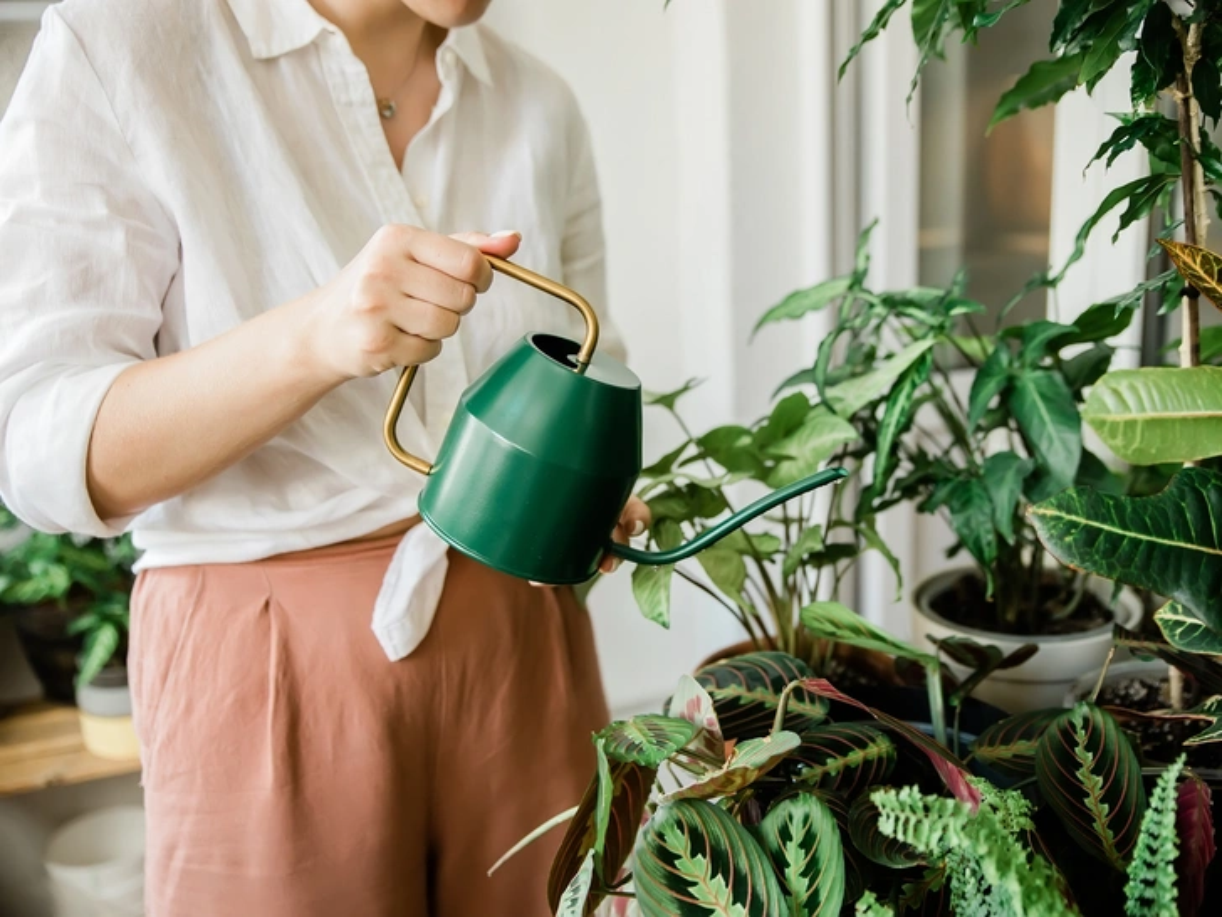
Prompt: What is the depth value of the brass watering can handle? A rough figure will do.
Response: 100 cm

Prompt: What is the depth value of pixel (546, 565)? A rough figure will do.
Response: 96 cm

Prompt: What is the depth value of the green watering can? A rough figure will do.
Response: 93 cm

